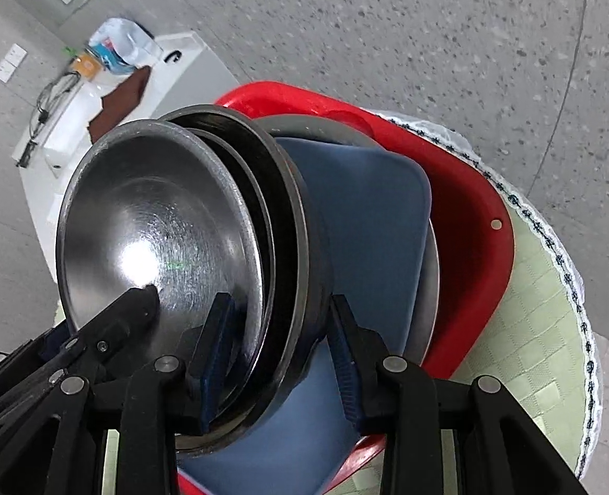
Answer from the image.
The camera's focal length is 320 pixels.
farther from camera: pixel (111,17) or pixel (485,289)?
Options: pixel (111,17) | pixel (485,289)
pixel (111,17)
please estimate depth for pixel (290,325)
Options: 0.097 metres | 0.173 metres
0.097 metres
camera to pixel (376,14) distance pls
Options: 0.192 metres | 0.477 metres | 0.122 metres | 0.303 metres
0.303 metres
What distance is pixel (440,9) from the camera at?
Options: 0.430 metres | 0.245 metres
0.245 metres
What depth would a depth sensor at the camera report for pixel (292,72)?
Options: 0.971 metres | 0.526 metres | 0.284 metres | 0.154 metres
0.526 metres
Guess how far pixel (55,75) is from the lens.
Options: 2.206 metres | 1.004 metres | 0.457 metres
1.004 metres
Q: distance between pixel (376,14) and pixel (55,75)?
Options: 1.523 metres | 0.695 metres | 0.317 metres | 0.145 metres
1.523 metres
